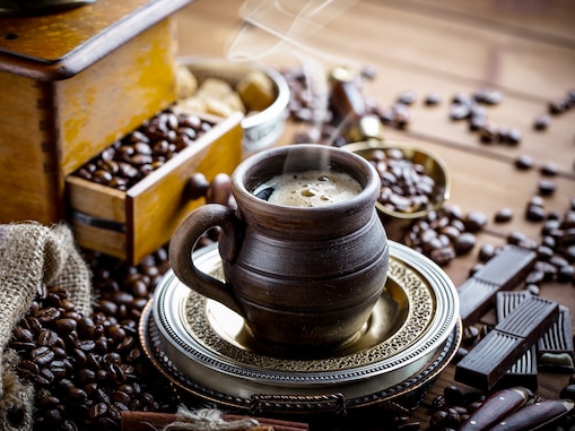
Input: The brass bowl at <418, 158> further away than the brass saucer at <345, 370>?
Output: yes
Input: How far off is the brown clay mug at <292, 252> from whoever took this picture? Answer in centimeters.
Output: 68.3 centimeters
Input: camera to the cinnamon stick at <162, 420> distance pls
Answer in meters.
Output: 0.681 meters
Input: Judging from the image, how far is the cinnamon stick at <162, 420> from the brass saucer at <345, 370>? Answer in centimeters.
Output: 9.2 centimeters
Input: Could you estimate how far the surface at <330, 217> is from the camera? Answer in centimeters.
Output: 67.4 centimeters
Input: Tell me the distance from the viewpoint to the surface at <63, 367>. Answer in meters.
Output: 0.729 meters
